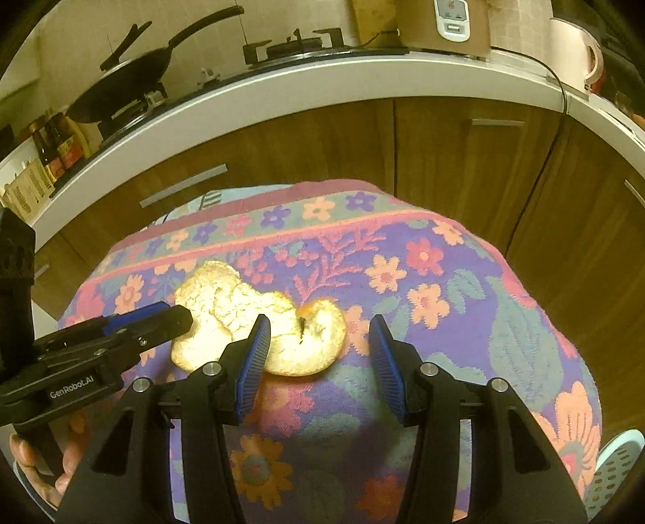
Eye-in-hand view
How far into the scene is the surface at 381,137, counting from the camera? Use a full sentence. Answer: The surface at 381,137 is at a depth of 300 mm.
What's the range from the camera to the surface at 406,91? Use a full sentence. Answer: The depth of the surface at 406,91 is 242 mm.
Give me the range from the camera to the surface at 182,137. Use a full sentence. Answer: The range from the camera to the surface at 182,137 is 230 mm.
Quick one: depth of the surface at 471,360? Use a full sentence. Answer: In this image, the depth of the surface at 471,360 is roughly 109 mm.
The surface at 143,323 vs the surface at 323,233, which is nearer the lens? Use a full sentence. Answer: In this photo, of the surface at 143,323 and the surface at 323,233, the one closer to the camera is the surface at 143,323.
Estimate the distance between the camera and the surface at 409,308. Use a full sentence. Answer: The surface at 409,308 appears at a camera distance of 138 mm.
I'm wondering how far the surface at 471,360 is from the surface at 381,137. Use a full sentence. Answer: The actual distance between the surface at 381,137 and the surface at 471,360 is close to 293 mm.
